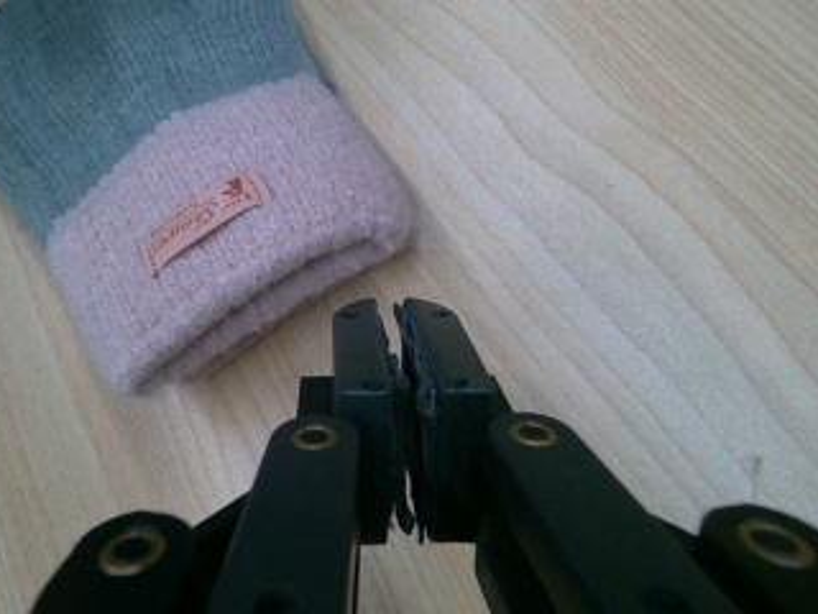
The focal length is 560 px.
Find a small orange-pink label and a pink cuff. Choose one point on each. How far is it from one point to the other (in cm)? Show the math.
Small orange-pink label: pixel (241, 193), depth ~ 12.6 cm
Pink cuff: pixel (167, 323), depth ~ 12.0 cm
Offset in the image plane ~ 3.3 cm
Depth offset = 12.6 - 12.0 = 0.6 cm
Total distance = sqrt(offset in the image plane**2 + depth offset**2) = sqrt(3.3**2 + 0.6**2) = 3.4 cm
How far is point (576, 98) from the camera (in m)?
0.159
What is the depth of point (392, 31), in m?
0.175
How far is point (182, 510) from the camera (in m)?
0.142
